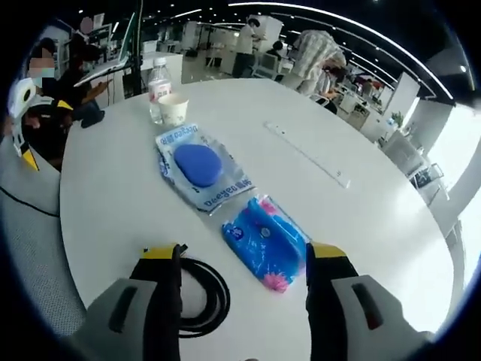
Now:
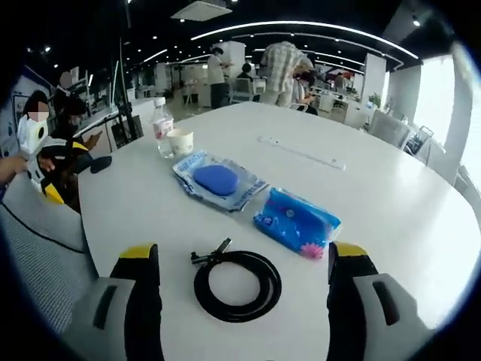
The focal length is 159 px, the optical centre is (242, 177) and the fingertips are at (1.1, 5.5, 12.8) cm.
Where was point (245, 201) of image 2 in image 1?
[218, 203]
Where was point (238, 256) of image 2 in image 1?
[192, 267]
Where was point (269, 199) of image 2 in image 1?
[246, 209]
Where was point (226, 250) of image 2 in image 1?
[181, 256]
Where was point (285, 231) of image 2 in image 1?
[253, 251]
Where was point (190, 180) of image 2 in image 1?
[169, 158]
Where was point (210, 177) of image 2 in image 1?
[191, 159]
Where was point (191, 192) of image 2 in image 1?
[165, 173]
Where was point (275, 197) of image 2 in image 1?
[253, 209]
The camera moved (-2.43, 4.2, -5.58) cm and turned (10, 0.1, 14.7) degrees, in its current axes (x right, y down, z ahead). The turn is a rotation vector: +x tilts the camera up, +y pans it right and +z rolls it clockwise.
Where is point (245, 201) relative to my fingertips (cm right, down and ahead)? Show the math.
In image 1: (218, 203)
Lens distortion: small
Corrected for the turn = (218, 203) rotated by (-10, -0.1, -14.7) degrees = (228, 238)
Parallax in y = 238 - 201 = 37 px
Pixels from centre = 238 - 177 = 61 px
Depth = (focal length * move down - pixels from centre * move ahead) / parallax = (159 * 4.2 - 61 * (-5.58)) / 37 = (667.8 - (-340.38)) / 37 = 1008.18 / 37 = 27.2 cm
Right of the camera: about 0.4 cm
Down from the camera: about 4.0 cm
From the fingertips = (right, down, depth) - fingertips = (0.4, 4.0, 27.2) - (1.1, 5.5, 12.8) = (-0.7, -1.5, 14.4) cm
Between the fingers? no
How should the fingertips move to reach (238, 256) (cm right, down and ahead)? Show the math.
In image 1: (192, 267)
Lens distortion: too large to triangulate
Estimated depth: about 20.4 cm
Right of the camera: about -0.6 cm
Down from the camera: about 11.1 cm
From the fingertips = (right, down, depth) - fingertips = (-0.6, 11.1, 20.4) - (1.1, 5.5, 12.8) = (-1.7, 5.6, 7.6) cm
Between the fingers? no
